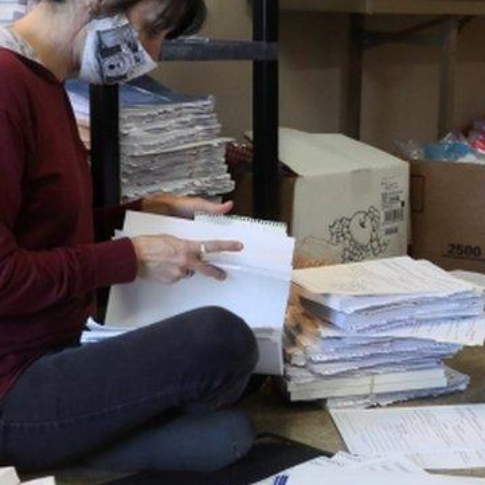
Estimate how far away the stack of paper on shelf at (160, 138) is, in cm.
282.4
